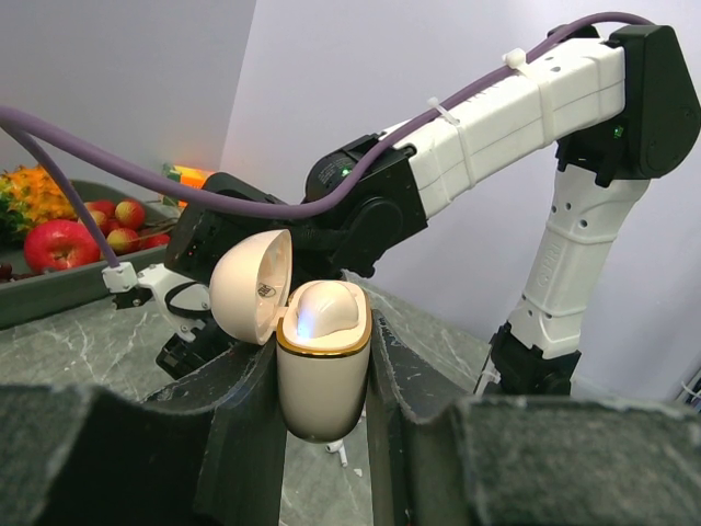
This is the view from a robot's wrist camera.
### Pixel (414, 157) vs pixel (629, 298): is the first one farther from the camera?
No.

### How far off is pixel (654, 141) from whoever took this picture?
Close to 32.8 centimetres.

### the depth at pixel (461, 112)?
The depth is 29.9 centimetres.

### What distance separates pixel (482, 145) from the camera?
About 29.9 centimetres from the camera.

### What is the direct line distance between pixel (414, 157) and pixel (325, 68)?
It's about 64.8 centimetres.

### Based on this photo, what's the distance between pixel (654, 141) and pixel (482, 145)?
I'd say 14.6 centimetres.

### How far off is pixel (325, 68) from whoever took this picture?
Roughly 83.9 centimetres.

